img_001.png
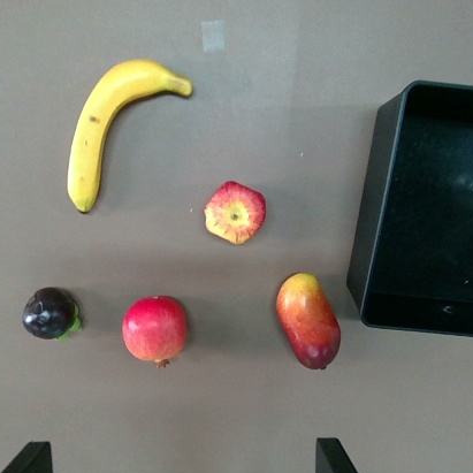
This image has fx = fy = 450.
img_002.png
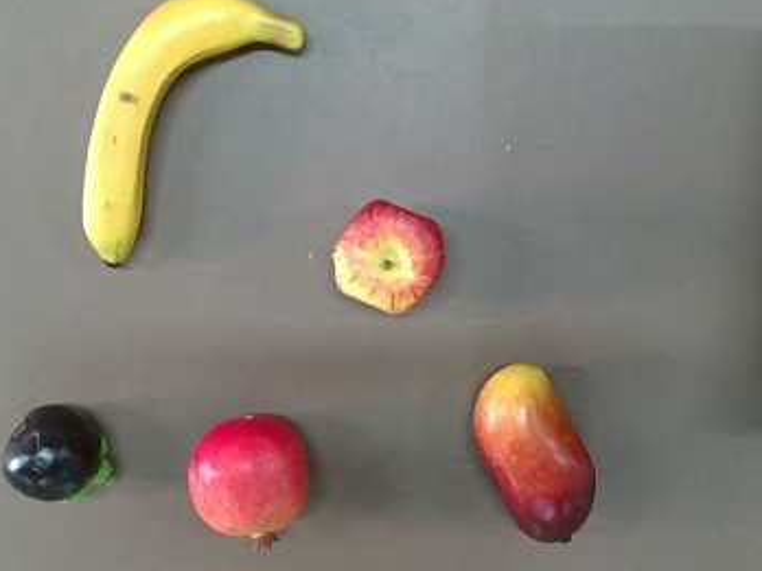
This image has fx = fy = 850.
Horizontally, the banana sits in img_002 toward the left.
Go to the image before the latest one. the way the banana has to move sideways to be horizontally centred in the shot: right.
